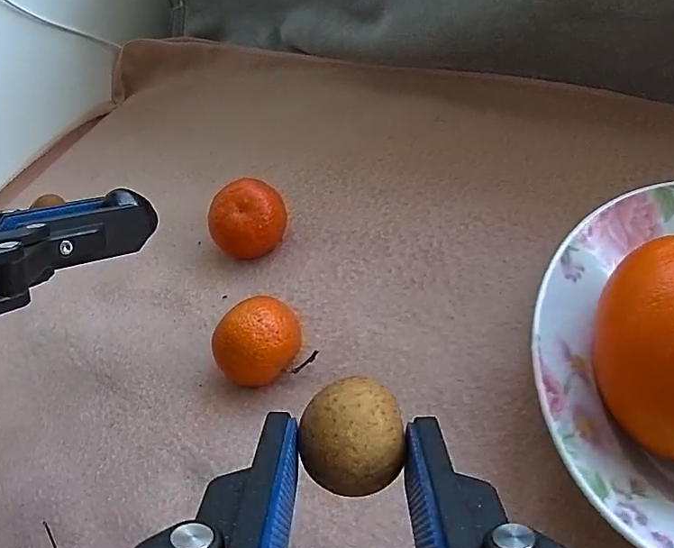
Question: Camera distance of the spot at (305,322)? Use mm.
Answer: 251mm

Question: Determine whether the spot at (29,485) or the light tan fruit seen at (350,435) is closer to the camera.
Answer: the light tan fruit seen at (350,435)

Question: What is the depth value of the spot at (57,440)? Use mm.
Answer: 230mm

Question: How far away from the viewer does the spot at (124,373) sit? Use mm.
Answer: 251mm

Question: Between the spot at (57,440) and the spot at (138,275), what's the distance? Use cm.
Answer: 10.8cm

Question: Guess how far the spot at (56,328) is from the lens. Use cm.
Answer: 28.4cm

